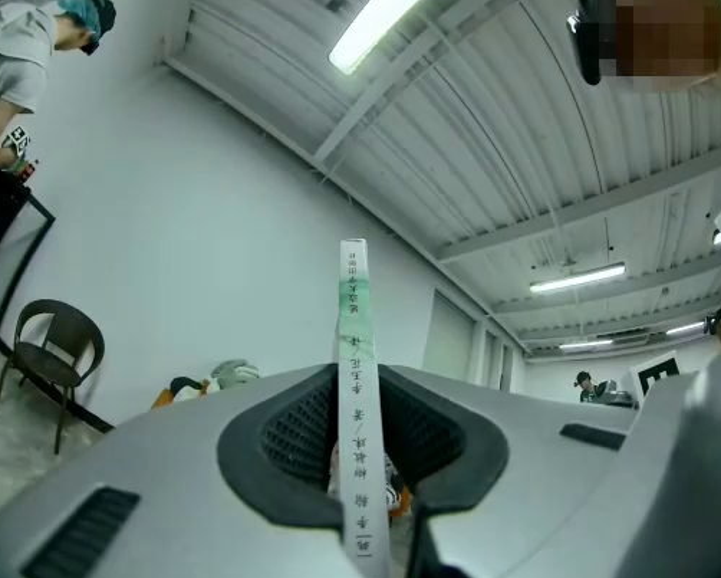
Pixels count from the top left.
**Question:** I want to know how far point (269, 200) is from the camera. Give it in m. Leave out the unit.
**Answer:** 1.723

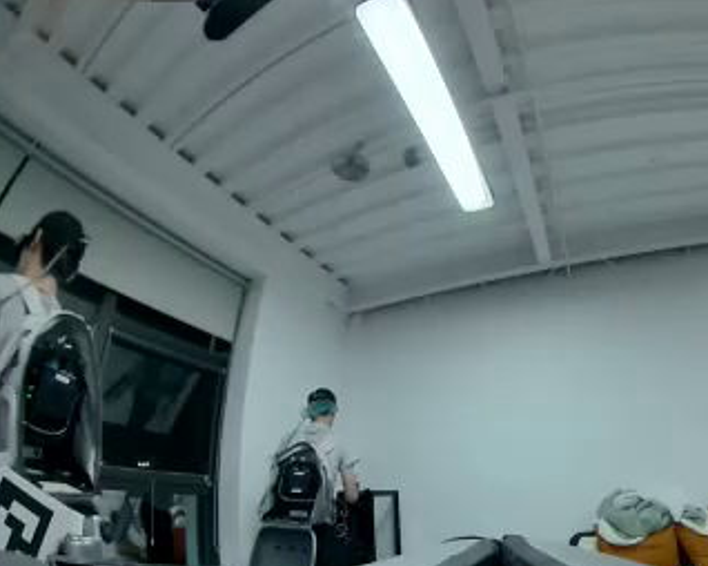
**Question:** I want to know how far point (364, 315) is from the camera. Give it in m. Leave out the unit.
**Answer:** 3.566

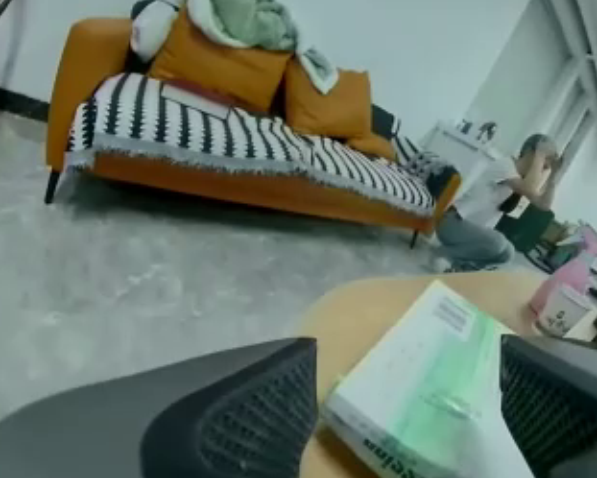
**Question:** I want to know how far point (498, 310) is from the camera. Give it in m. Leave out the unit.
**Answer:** 0.401

